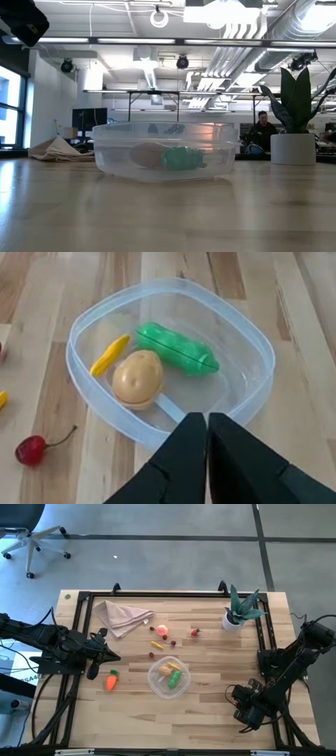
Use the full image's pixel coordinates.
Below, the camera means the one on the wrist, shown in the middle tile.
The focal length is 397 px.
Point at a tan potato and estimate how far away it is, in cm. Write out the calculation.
Pixel: (138, 377)
Edge pixels: (137, 350), (137, 410)
Span in pixels = 410 - 350 = 60 px
Actual span ~ 5.4 cm
Distance = focal length * actual span / span in pixels = 397 * 5.4 / 60 = 35.7 cm
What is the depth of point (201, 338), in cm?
44.1
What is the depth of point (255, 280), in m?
0.52
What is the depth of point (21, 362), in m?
0.38
